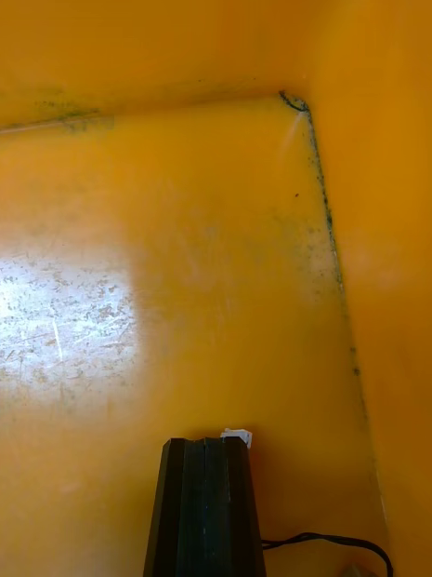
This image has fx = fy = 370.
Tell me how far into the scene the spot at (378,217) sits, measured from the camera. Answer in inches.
approx. 3.7 in
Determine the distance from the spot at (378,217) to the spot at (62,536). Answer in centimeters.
approx. 12.7 cm
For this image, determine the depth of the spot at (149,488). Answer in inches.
approx. 4.3 in
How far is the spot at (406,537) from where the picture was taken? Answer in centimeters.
approx. 10.4 cm
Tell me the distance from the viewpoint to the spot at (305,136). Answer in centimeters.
approx. 12.1 cm
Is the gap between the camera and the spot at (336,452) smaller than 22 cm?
yes
